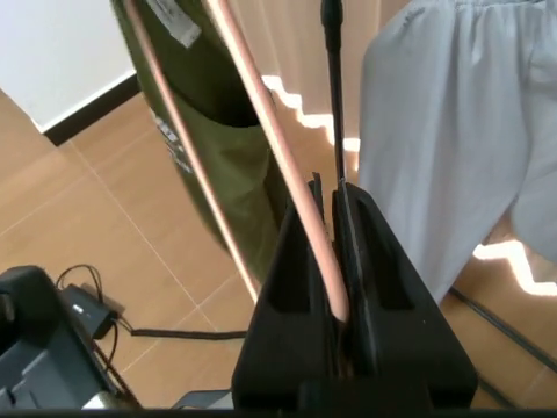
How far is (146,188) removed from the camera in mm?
1513

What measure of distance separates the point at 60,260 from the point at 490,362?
1.477 metres

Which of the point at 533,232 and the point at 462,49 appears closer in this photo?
the point at 462,49

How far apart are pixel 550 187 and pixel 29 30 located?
1722mm

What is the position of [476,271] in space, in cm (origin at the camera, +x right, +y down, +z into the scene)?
(60.8, 19.1, 111.8)

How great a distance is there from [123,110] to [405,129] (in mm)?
1604

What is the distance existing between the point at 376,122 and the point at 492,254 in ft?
2.993

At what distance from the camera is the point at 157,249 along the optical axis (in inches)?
54.06

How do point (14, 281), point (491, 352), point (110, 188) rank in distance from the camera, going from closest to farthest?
1. point (14, 281)
2. point (491, 352)
3. point (110, 188)

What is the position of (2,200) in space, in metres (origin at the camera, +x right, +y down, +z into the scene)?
(-1.151, -0.036, 1.636)

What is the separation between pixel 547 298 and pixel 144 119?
5.440 ft

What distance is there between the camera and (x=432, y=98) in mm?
377

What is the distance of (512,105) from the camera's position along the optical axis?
38.0cm

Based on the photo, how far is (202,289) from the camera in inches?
49.61

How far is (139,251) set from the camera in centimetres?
138.4

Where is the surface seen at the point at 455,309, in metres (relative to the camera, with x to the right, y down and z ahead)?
(0.528, 0.299, 1.088)

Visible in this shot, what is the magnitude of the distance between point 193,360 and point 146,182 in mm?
721

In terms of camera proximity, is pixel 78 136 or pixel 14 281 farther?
pixel 78 136

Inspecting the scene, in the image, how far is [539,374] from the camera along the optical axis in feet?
3.162

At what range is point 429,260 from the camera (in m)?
0.653

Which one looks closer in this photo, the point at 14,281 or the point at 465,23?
the point at 465,23

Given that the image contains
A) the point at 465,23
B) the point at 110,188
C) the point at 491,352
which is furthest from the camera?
the point at 110,188

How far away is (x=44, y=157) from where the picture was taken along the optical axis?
5.595 ft
